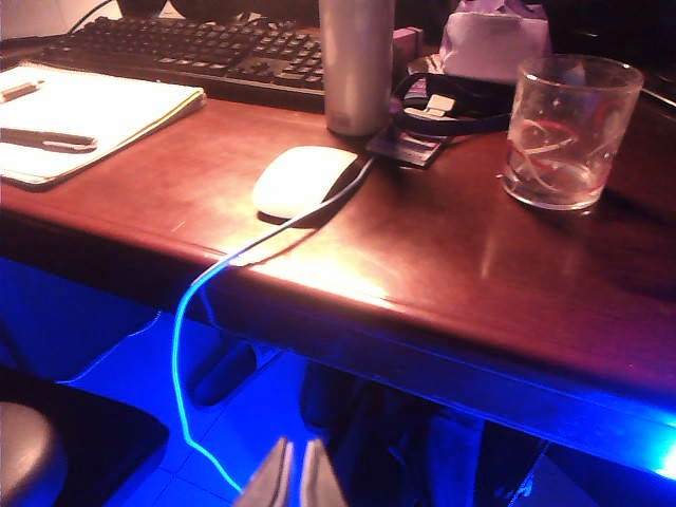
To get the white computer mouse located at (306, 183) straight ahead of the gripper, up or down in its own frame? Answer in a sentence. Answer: You'd move down.
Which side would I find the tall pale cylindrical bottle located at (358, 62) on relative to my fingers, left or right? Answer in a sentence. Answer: Pretty sure it's right.
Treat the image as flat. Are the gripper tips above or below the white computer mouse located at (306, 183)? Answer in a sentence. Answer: In the image, the gripper tips are below the white computer mouse located at (306, 183).
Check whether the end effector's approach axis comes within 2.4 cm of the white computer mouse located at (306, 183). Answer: No.
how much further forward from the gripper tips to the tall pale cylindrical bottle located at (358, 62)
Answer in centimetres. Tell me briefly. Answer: Approx. 39.4 cm.
